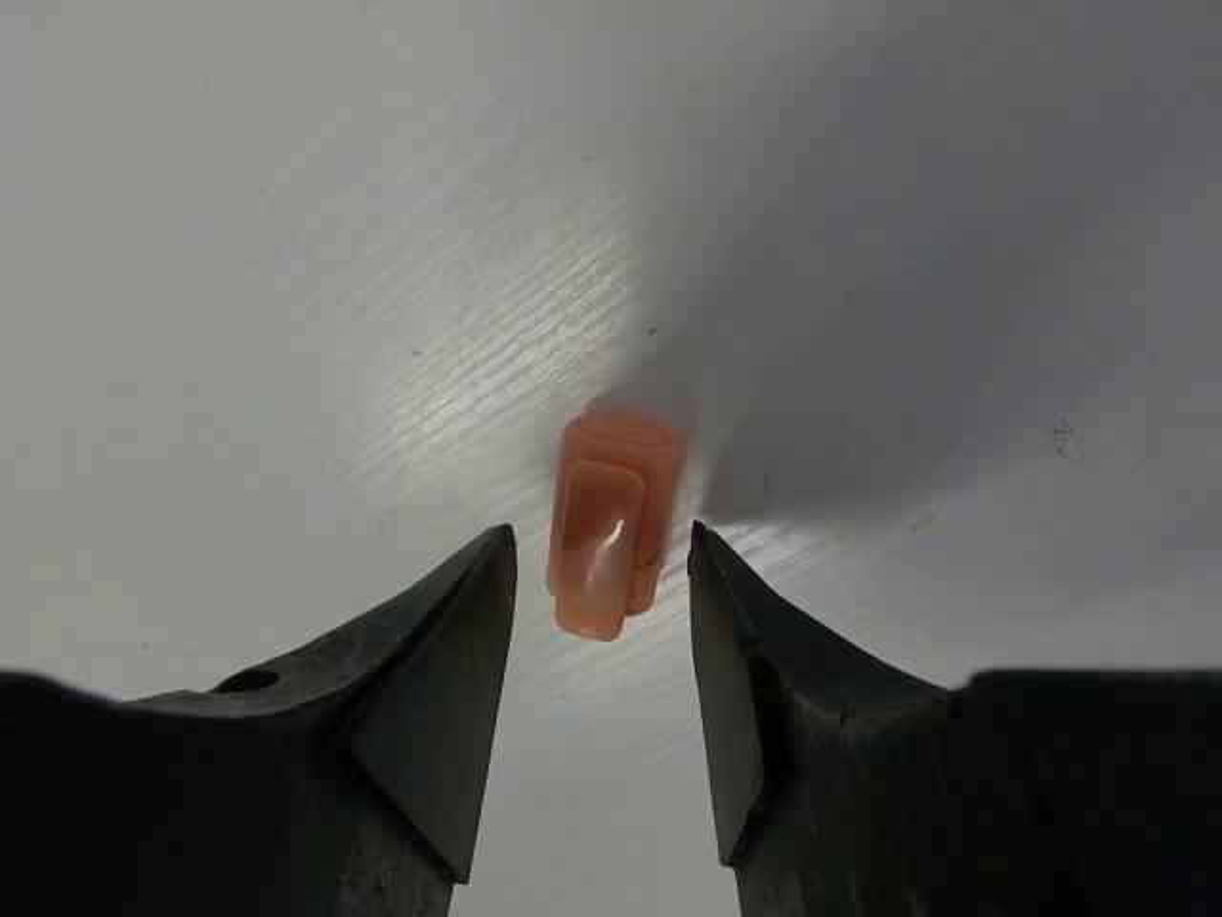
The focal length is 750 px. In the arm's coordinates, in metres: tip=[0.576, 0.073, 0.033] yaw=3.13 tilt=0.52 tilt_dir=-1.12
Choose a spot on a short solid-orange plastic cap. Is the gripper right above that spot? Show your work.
Short solid-orange plastic cap: at (611, 501)
Spot straight below the gripper: (599, 548)
Gap right in the picture ≈ 0.003 m
Gap up in the picture ≈ 0.011 m
Picture right, in the arm's axes = (cos(yaw), sin(yaw)) = (cos(3.13), sin(3.13)) = (-1.000, 0.012)
Picture up, in the arm's axes = (-sin(yaw), cos(yaw)) = (-0.012, -1.000)
Move = gap right · picture right + gap up · picture up = 0.003 · (-1.000, 0.012) + 0.011 · (-0.012, -1.000) = (-0.003, -0.011) m
Target = tip + move = (0.576, 0.073) + (-0.003, -0.011) = (0.573, 0.062) m
Distance to move = √((-0.003)² + (-0.011)²) = 0.011 m
Lined up (within 0.02 m)? 0.011 < 0.02, so yes
